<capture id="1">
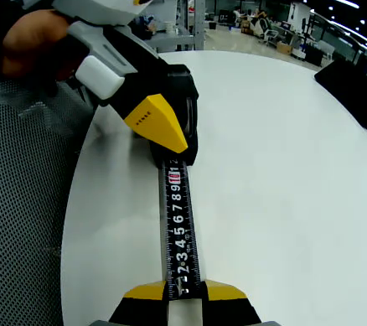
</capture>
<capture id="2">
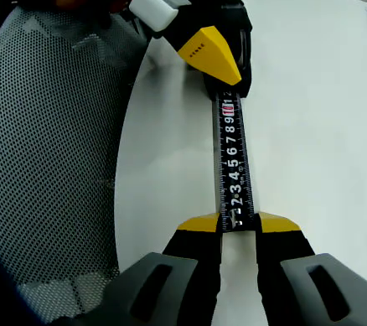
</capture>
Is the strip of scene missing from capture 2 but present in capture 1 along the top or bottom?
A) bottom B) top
B
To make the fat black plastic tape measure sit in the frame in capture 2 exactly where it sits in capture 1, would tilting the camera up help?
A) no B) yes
B
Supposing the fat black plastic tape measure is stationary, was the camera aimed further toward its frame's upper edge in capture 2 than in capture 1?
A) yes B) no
B
